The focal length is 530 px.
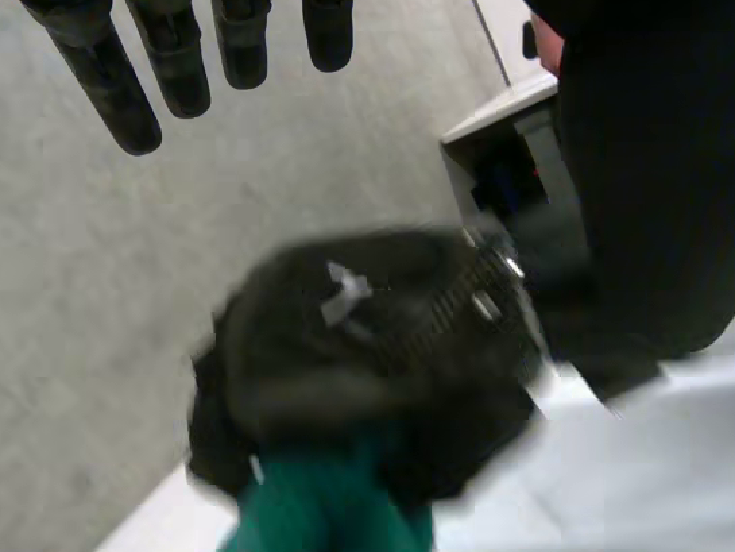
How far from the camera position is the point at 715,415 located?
35.9 cm

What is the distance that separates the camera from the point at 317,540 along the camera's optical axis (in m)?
0.161

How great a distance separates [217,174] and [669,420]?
0.742 m

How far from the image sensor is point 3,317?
565 mm

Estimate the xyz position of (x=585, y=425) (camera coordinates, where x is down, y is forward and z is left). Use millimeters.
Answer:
(113, 405, -165)

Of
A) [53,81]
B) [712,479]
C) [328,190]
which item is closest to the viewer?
[712,479]

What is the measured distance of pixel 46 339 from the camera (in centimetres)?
59.8

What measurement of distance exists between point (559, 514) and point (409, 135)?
1317 millimetres

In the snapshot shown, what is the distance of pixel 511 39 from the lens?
7.979 feet

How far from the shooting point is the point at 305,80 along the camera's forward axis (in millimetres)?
1168

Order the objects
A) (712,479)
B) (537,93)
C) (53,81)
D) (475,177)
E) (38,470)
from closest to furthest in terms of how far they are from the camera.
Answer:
(712,479) < (38,470) < (53,81) < (537,93) < (475,177)

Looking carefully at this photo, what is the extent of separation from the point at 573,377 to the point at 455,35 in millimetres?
1965

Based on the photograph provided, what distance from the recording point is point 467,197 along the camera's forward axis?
178.3cm

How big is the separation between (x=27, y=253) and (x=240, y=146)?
438 mm

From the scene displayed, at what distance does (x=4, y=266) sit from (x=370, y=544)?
1.939 ft

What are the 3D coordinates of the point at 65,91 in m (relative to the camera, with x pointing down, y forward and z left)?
(-0.250, 0.694, 0.409)

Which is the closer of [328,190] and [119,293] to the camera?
[119,293]

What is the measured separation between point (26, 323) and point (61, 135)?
25.5 centimetres

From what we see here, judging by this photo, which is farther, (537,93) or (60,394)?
(537,93)

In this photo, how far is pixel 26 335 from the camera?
58.0 cm

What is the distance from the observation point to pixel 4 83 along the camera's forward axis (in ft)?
2.068

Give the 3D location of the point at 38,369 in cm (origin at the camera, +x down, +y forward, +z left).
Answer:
(10.6, 58.1, 37.2)
